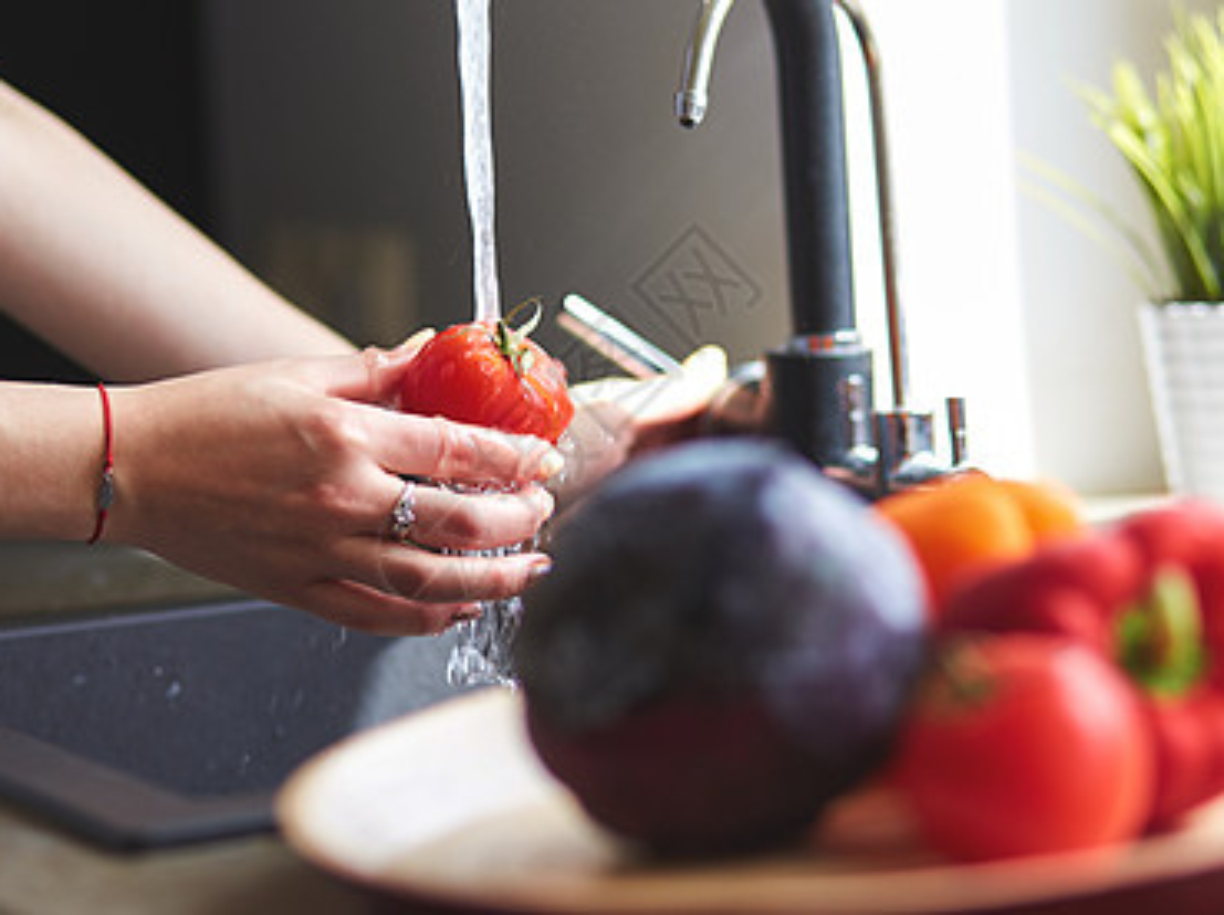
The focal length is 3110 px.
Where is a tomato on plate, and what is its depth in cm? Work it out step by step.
Location: (1023, 750)
Edge pixels: (900, 744), (1152, 757)
Size in the image = √((1152 - 900)² + (757 - 744)²) = 252 px
Actual size ≈ 5.8 cm
Depth = focal length × actual size / size in the image = 3110 × 5.8 / 252 = 71.6 cm
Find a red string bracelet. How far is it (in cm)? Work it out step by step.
Location: (104, 469)
Edge pixels: (91, 545), (104, 386)
Size in the image = √((104 - 91)² + (545 - 386)²) = 160 px
Actual size ≈ 5.9 cm
Depth = focal length × actual size / size in the image = 3110 × 5.9 / 160 = 114.7 cm
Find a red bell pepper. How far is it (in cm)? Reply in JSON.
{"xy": [1165, 638], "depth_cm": 73.5}
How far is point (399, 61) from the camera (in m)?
1.707
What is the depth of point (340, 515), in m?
1.156
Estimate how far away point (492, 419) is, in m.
1.174
